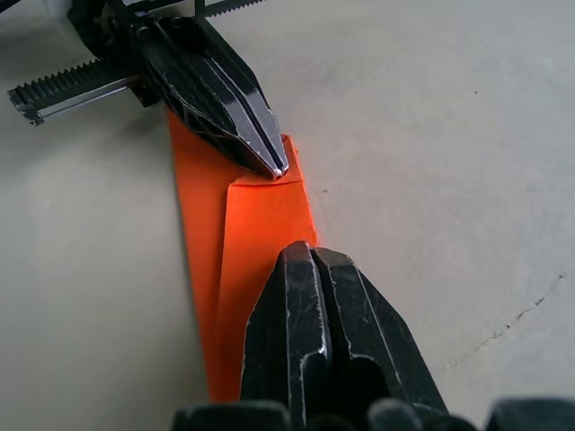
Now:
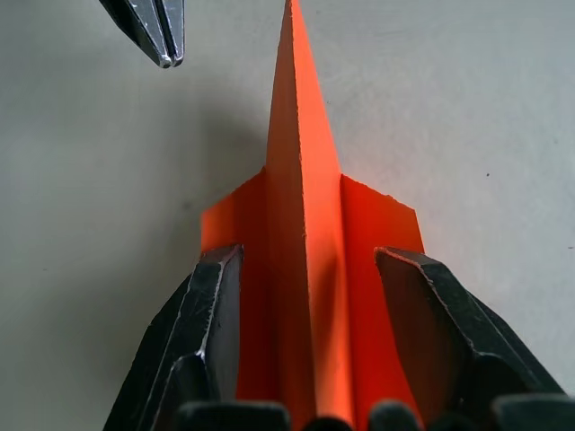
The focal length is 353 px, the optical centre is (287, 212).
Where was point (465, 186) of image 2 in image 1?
[441, 115]
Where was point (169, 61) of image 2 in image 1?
moved
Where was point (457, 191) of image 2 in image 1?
[435, 121]
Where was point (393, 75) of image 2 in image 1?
[348, 60]
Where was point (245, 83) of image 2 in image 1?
hidden
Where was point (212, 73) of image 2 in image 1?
hidden
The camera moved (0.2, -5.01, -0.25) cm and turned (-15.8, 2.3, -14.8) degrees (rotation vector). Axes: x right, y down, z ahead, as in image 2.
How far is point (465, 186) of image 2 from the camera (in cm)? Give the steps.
In image 1: (441, 115)
Lens distortion: small
Corrected for the turn = (441, 115) rotated by (15.8, -2.3, 14.8) degrees = (474, 50)
Parallax in y = 50 − 186 = -136 px
Pixels from centre = 50 − 212 = -162 px
Depth = (focal length × move down − pixels from centre × move ahead) ÷ parallax = (353 × (-5.01) − (-162) × (-0.25)) ÷ (-136) = (-1768.53 − 40.5) ÷ (-136) = -1809.03 ÷ (-136) = 13.3 cm
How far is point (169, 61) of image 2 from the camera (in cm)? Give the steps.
In image 1: it moved, so can't triangulate
Depth ≈ 10.0 cm
